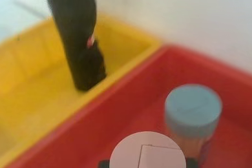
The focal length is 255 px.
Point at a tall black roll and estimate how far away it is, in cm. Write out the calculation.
Location: (76, 23)
Edge pixels: (57, 28), (96, 16)
Span in the image = √((96 − 57)² + (28 − 16)²) = 41 px
True span ≈ 4.7 cm
Depth = focal length × true span ÷ span in the image = 255 × 4.7 ÷ 41 = 29.2 cm
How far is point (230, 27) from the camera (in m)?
0.261
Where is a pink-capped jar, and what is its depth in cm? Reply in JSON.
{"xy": [146, 166], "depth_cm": 15.7}
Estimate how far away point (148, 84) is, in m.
0.304
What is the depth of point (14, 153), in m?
0.211
